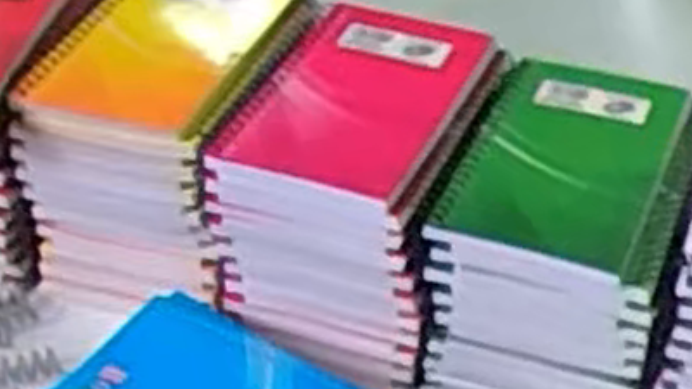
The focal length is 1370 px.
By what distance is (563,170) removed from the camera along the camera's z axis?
0.568m

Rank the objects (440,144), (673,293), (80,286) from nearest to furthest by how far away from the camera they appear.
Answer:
(673,293) → (440,144) → (80,286)

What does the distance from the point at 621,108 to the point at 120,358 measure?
0.777 feet

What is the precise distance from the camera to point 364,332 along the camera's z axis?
59.3cm

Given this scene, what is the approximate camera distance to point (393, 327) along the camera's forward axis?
0.584 metres

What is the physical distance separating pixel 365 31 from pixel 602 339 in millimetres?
182

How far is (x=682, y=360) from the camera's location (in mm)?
534

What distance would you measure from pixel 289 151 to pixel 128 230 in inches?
3.99

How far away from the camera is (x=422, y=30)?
2.043 feet

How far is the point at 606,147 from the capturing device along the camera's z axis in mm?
579

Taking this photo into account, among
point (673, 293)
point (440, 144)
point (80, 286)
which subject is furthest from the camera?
point (80, 286)

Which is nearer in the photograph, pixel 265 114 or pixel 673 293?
pixel 673 293

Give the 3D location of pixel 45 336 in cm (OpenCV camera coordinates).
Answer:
(-13.2, 6.3, 62.8)

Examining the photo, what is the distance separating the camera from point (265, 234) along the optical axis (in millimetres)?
577

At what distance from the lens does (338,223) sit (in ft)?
1.813

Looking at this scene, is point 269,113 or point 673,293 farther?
point 269,113

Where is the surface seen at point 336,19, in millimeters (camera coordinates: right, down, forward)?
(-4, -80, 632)

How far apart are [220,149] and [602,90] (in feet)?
0.559

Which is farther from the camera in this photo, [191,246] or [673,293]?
[191,246]

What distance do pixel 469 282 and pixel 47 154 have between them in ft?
0.615

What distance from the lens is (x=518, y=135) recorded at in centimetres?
58.4

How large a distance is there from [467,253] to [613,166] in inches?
3.05

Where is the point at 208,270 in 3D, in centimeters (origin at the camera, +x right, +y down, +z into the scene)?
(-5.9, 3.3, 60.9)
